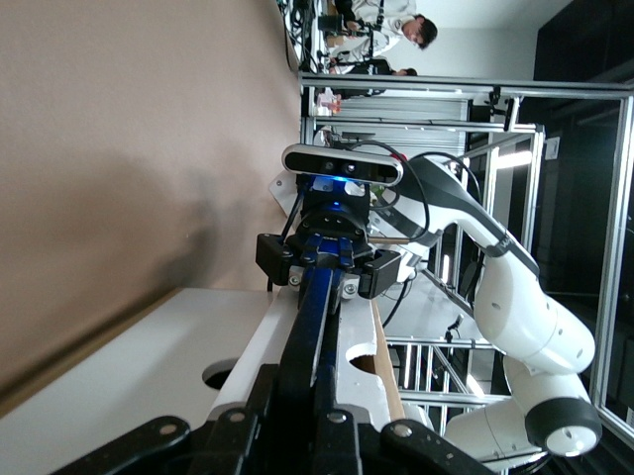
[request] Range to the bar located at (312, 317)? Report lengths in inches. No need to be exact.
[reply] 7 inches
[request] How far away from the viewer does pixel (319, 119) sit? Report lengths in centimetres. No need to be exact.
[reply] 198 centimetres
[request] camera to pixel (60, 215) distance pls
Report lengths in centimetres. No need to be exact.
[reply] 23 centimetres
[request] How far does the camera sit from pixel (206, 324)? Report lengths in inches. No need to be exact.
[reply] 12 inches
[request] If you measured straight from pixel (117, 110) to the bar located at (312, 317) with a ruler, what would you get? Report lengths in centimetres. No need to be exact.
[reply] 23 centimetres
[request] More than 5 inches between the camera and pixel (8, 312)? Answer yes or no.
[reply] yes
